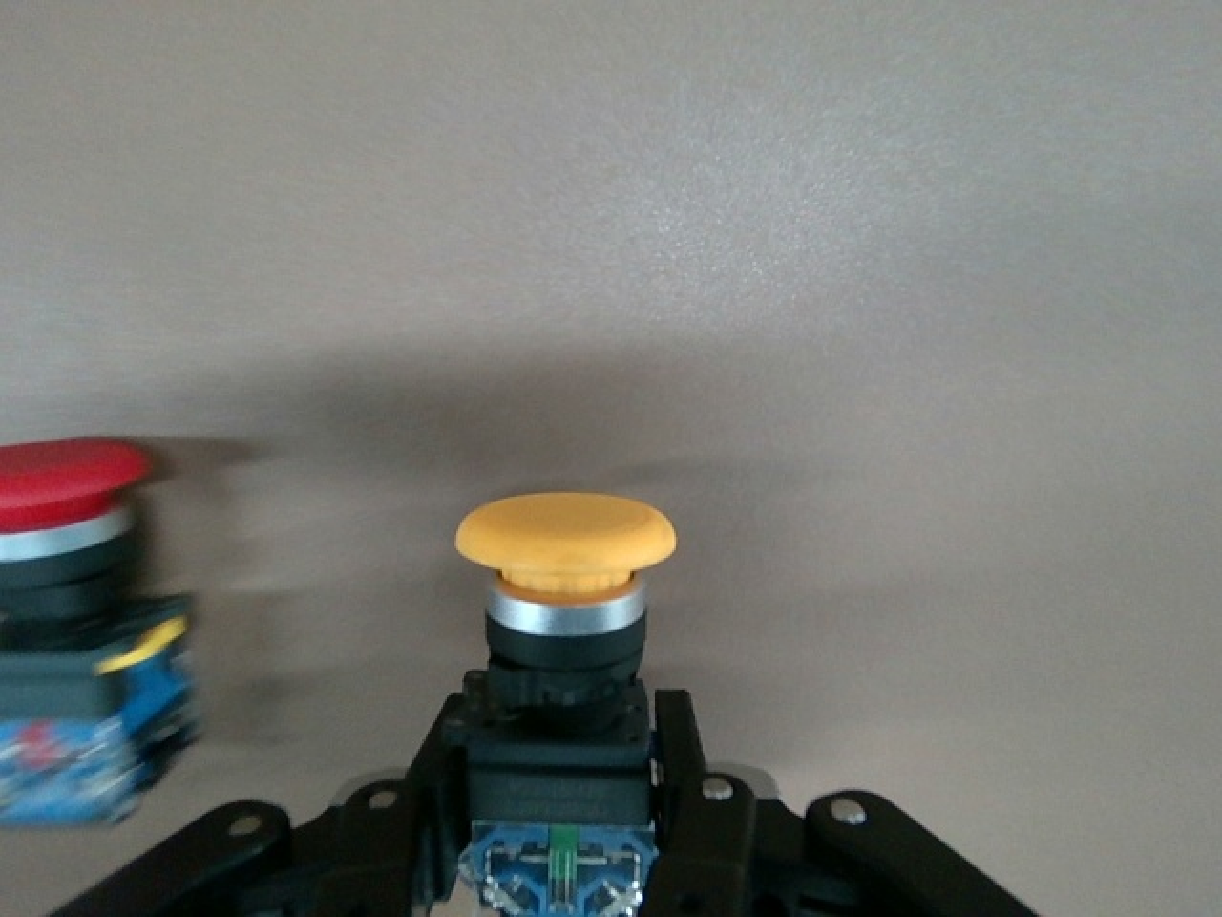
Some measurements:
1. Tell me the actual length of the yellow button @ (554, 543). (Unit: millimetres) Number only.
38
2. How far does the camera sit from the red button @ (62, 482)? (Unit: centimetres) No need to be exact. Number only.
15
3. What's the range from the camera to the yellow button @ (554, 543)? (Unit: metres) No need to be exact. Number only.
0.13
